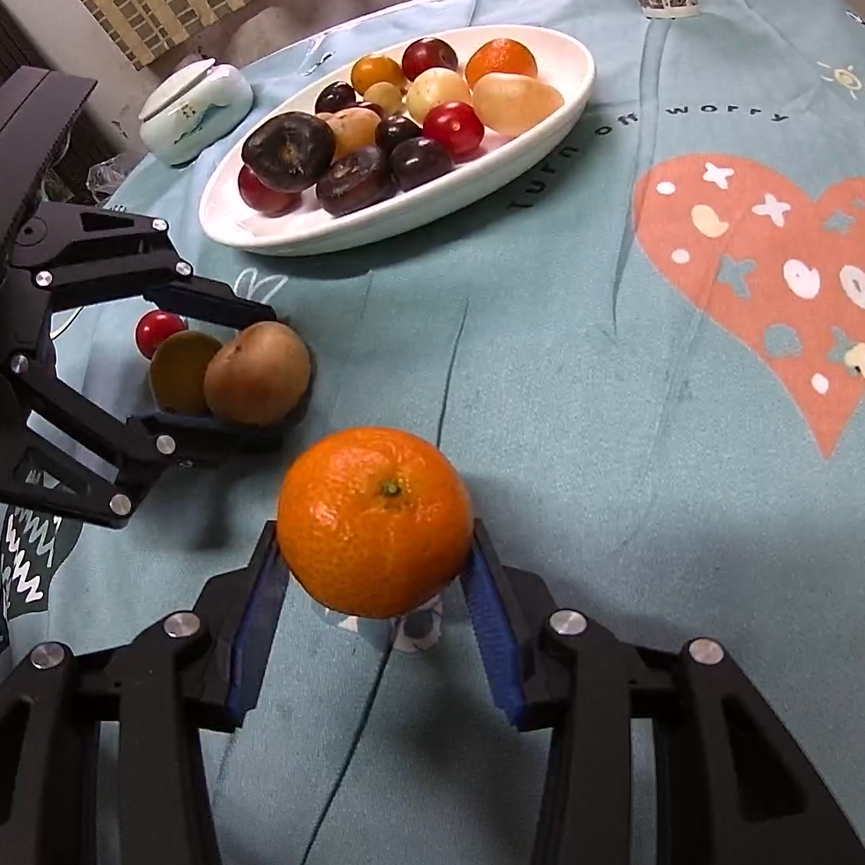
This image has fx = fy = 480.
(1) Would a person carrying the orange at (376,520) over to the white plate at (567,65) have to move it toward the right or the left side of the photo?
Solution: right
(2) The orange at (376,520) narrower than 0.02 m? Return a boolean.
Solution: false
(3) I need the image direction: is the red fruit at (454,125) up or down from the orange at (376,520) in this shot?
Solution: up
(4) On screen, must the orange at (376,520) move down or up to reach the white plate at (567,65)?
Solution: up
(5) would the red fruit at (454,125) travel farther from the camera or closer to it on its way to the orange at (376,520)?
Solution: closer
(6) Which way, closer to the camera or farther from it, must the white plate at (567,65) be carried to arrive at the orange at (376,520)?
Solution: closer
